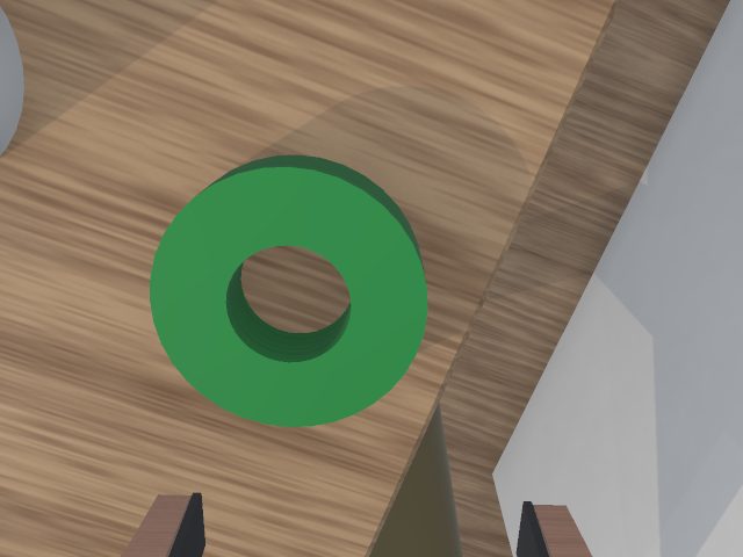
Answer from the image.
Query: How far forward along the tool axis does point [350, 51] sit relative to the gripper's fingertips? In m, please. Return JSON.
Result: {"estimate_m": 0.087}
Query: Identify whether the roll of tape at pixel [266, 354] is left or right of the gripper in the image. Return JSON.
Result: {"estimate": "left"}
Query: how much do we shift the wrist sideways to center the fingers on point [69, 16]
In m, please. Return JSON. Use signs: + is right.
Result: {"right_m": -0.074}
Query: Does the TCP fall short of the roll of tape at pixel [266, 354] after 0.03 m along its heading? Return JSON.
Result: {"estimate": true}
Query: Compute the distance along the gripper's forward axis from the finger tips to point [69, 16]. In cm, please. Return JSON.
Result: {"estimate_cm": 8.8}
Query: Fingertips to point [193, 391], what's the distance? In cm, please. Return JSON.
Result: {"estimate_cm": 10.1}
